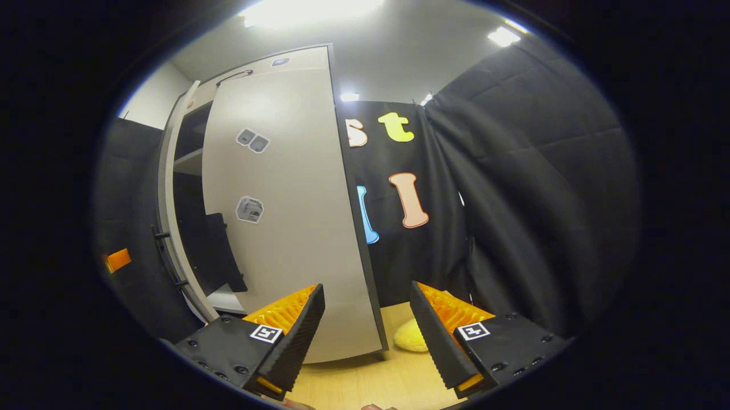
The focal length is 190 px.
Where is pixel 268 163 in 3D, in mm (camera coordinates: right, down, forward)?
(-146, -79, 239)

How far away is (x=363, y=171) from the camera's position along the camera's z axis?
885mm

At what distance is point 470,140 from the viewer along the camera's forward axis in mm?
788

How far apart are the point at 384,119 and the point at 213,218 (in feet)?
3.714

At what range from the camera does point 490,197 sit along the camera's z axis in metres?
0.739

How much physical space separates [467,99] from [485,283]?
1.153 metres

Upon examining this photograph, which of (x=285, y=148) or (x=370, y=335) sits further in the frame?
(x=370, y=335)

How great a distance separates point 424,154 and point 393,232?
59.8 cm

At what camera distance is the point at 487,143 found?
68.2 cm

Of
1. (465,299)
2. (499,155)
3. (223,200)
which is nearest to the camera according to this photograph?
(223,200)

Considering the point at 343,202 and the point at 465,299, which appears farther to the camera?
the point at 465,299

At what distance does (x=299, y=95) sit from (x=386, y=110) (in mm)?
1020

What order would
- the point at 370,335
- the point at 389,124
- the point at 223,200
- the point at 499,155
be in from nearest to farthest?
the point at 223,200, the point at 370,335, the point at 499,155, the point at 389,124

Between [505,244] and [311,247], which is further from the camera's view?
[505,244]

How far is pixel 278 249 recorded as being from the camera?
9.95 inches

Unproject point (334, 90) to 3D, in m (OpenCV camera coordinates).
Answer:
(-0.061, -0.264, 0.279)

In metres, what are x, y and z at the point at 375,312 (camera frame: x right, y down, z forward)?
(0.021, 0.248, 0.327)

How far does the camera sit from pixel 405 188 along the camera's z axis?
0.912 m

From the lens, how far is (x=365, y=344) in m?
0.329

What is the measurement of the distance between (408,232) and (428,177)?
1.302 feet

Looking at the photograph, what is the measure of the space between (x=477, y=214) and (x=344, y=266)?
0.826 meters

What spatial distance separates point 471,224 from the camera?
2.914 feet

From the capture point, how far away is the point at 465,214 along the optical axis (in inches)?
36.53
